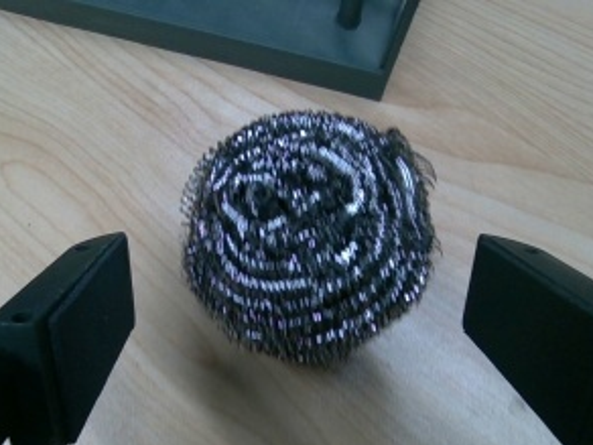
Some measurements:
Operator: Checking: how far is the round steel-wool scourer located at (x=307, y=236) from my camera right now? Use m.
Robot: 0.095 m
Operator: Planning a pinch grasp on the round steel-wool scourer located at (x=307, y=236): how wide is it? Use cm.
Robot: 5.9 cm
